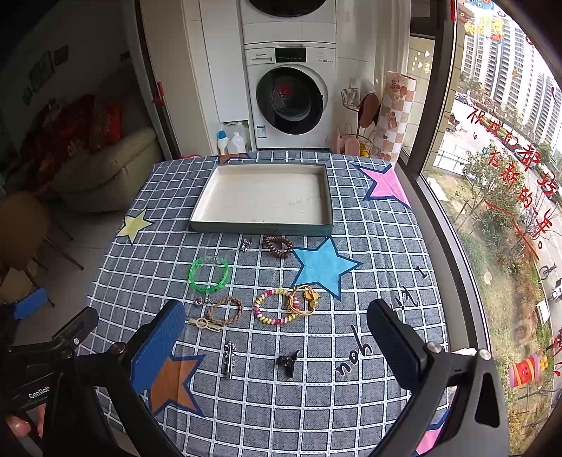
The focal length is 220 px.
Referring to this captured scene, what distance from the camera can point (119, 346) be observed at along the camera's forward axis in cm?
6.4

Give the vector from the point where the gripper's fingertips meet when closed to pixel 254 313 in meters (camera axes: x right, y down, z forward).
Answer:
(-0.034, 0.082, 0.210)

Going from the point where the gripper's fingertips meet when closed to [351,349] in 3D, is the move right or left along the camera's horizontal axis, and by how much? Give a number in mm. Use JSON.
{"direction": "right", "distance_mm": 119}

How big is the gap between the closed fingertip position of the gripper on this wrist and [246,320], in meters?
0.230

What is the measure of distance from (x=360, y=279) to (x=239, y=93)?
4.942 ft

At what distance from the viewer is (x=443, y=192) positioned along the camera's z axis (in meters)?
1.065

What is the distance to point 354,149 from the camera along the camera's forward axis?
4.339 ft

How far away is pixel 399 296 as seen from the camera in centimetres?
33.4

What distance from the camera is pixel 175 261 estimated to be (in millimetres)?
412

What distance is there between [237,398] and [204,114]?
143.4 cm

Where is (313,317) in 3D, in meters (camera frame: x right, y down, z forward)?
(0.062, 0.125, 0.330)

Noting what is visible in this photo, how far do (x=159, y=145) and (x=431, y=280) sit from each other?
5.620 feet

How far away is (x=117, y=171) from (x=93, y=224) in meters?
0.696

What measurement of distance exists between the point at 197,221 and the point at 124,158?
1011mm

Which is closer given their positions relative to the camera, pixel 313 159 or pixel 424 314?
pixel 424 314

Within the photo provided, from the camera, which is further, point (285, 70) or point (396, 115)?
point (285, 70)

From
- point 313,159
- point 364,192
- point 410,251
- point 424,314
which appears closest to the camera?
point 424,314

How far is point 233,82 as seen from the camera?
1209 millimetres

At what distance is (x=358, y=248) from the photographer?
40.5cm

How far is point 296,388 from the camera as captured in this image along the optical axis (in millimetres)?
263

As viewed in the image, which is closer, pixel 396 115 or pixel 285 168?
pixel 285 168

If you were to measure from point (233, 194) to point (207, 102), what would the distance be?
1089 mm

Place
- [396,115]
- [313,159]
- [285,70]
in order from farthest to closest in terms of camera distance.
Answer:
[285,70] → [396,115] → [313,159]

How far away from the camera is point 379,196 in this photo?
0.491 m

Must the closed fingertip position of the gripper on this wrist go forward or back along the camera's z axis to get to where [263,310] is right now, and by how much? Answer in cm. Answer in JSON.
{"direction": "forward", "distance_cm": 21.4}

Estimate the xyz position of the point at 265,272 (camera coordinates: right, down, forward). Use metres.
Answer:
(-0.017, 0.057, 0.387)

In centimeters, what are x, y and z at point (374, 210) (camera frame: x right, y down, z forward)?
(23.0, -6.8, 46.1)
